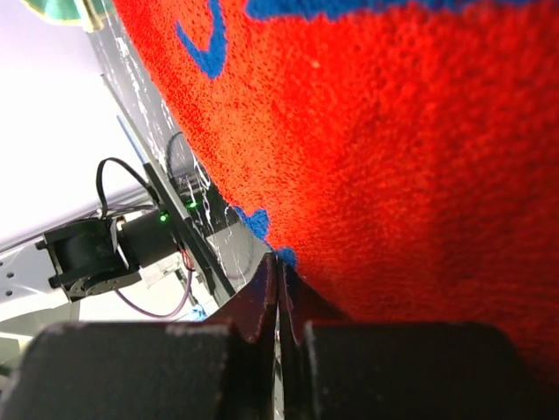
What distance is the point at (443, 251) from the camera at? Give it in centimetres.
6.3 centimetres
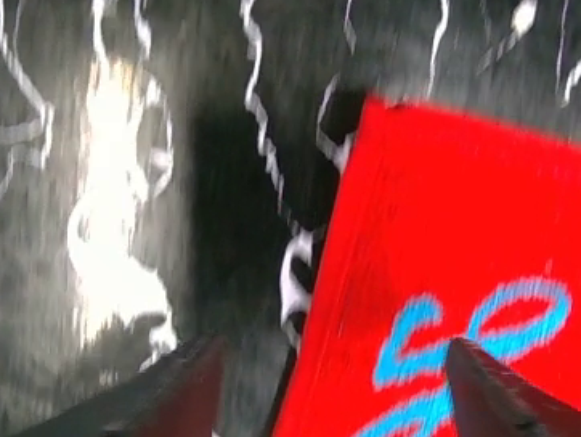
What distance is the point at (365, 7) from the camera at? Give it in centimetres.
15.2 centimetres
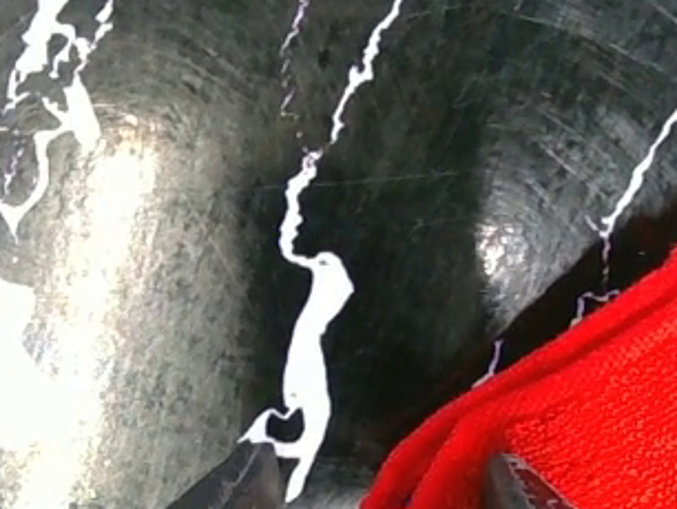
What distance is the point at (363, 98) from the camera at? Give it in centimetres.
14.0 centimetres
